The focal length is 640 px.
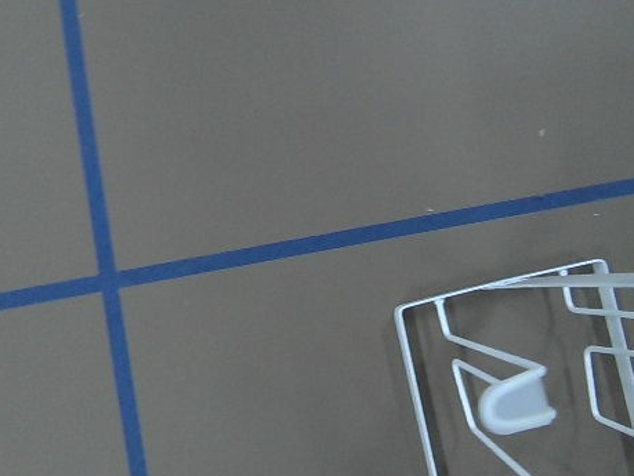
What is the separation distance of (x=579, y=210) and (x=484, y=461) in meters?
0.168

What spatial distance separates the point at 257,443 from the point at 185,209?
0.148 m

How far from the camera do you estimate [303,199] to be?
1.296 ft

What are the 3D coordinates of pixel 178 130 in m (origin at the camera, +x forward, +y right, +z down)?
(0.394, -0.084, -0.066)

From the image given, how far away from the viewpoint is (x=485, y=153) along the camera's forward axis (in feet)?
1.328

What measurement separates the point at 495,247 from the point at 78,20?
0.293 meters

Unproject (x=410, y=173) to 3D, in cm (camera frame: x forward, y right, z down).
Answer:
(40.1, 5.9, -4.0)

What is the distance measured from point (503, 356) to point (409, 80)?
0.596 feet

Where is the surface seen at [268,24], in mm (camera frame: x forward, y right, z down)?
(403, -30, -133)

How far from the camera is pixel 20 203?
15.12 inches

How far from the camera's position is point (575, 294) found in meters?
0.398

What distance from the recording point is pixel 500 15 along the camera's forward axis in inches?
16.26

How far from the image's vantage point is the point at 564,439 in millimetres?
390

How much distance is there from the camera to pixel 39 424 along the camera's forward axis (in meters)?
0.373

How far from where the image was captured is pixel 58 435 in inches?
14.70

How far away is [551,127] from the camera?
16.10 inches

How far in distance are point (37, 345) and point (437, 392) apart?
0.240 metres

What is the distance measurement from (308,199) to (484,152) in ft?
0.376
